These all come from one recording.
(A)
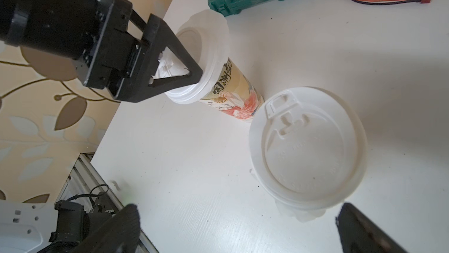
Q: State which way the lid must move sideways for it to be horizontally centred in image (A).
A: Left.
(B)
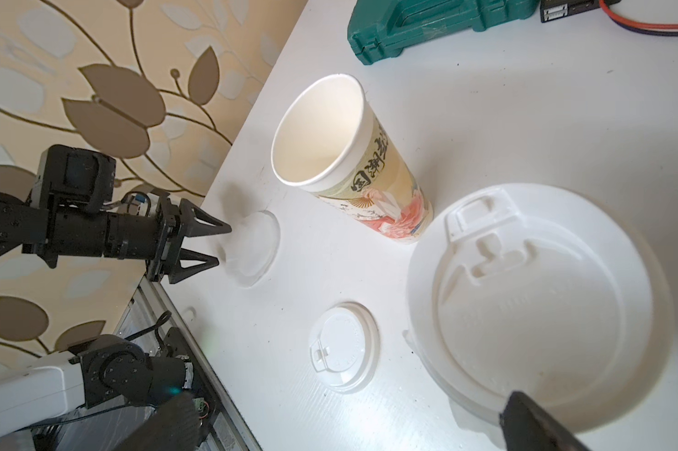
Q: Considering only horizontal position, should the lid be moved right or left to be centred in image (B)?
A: Left.
